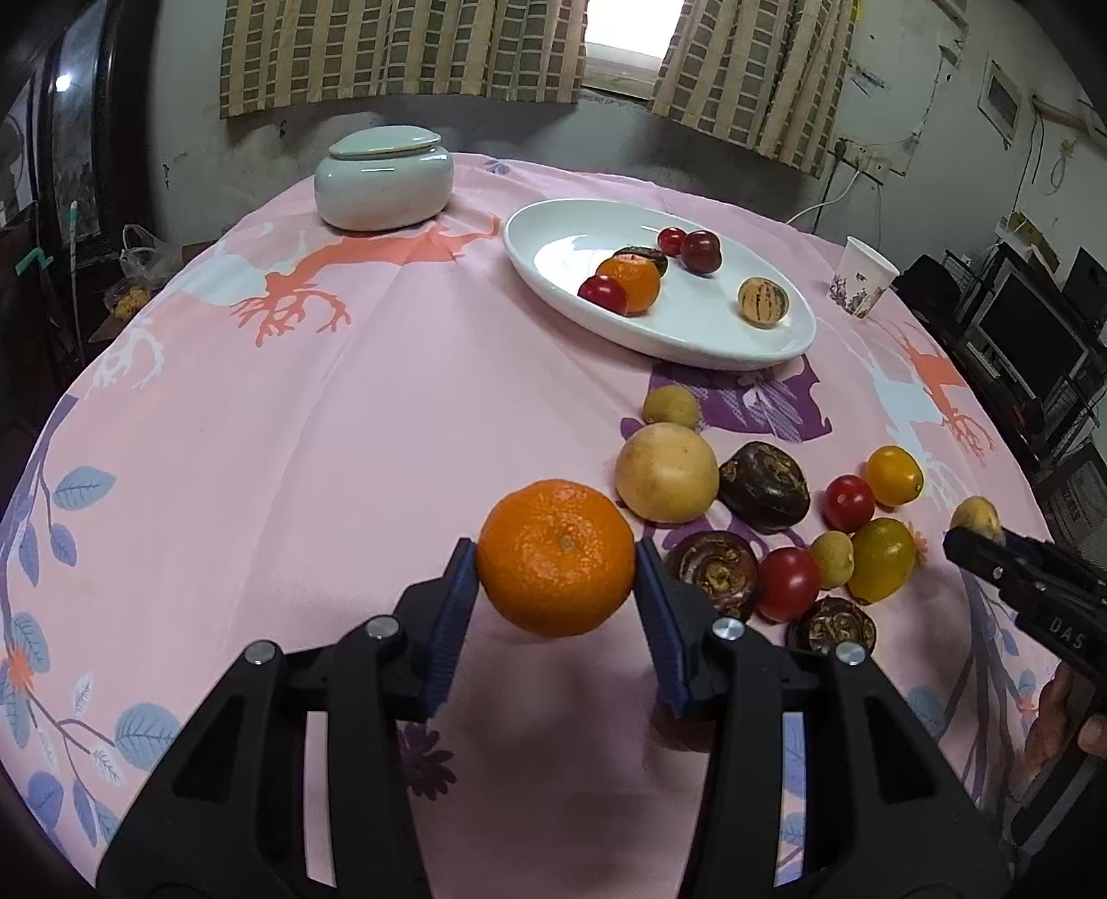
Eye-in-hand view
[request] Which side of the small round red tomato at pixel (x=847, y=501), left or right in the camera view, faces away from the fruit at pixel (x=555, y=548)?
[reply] right
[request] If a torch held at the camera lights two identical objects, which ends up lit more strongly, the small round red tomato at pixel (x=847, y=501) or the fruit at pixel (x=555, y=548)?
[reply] the fruit
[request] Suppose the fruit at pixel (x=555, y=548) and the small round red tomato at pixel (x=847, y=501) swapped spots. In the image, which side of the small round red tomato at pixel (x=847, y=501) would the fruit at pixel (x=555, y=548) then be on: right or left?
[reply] right
